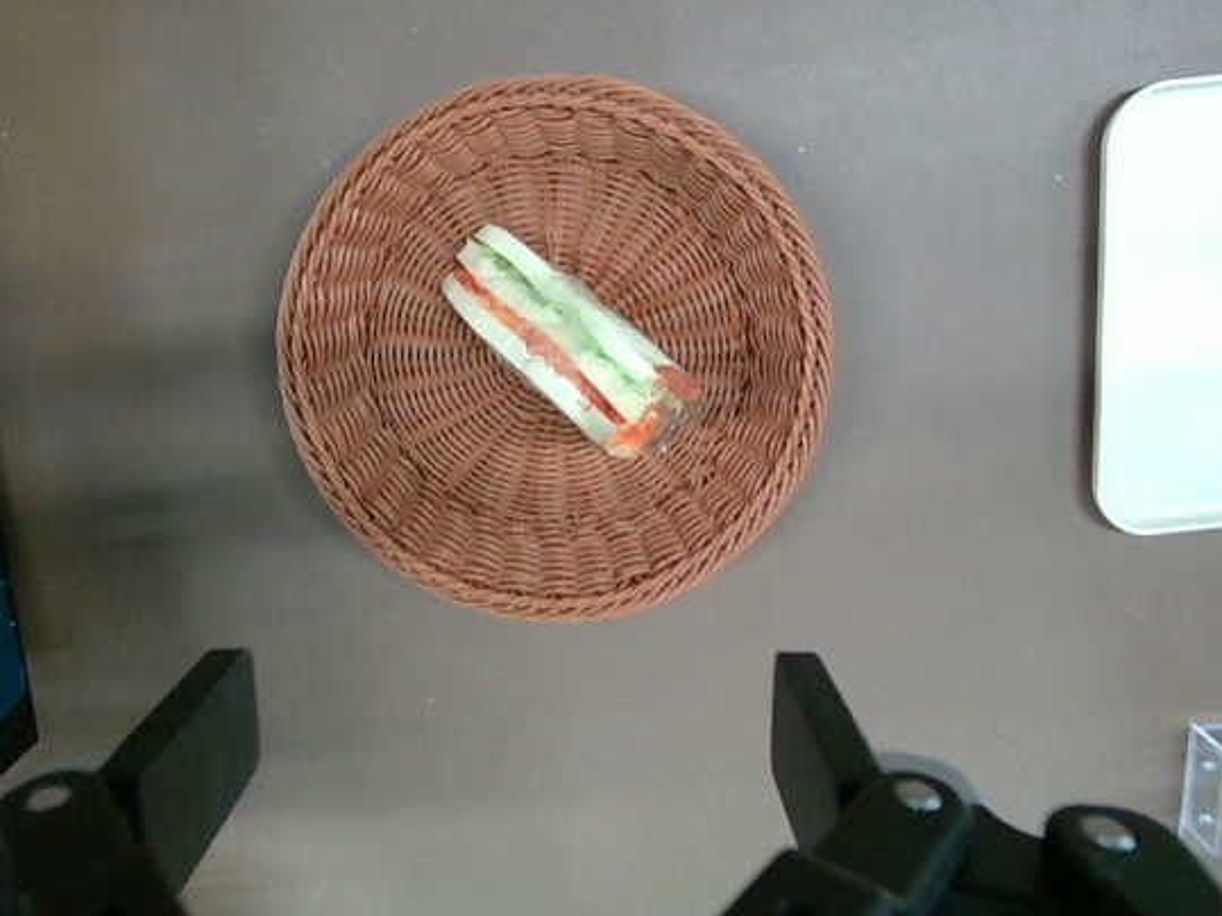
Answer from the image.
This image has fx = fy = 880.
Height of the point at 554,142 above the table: 2.5 centimeters
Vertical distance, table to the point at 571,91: 5.5 centimeters
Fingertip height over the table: 36.6 centimeters
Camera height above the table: 51.3 centimeters
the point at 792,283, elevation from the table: 5.5 centimeters
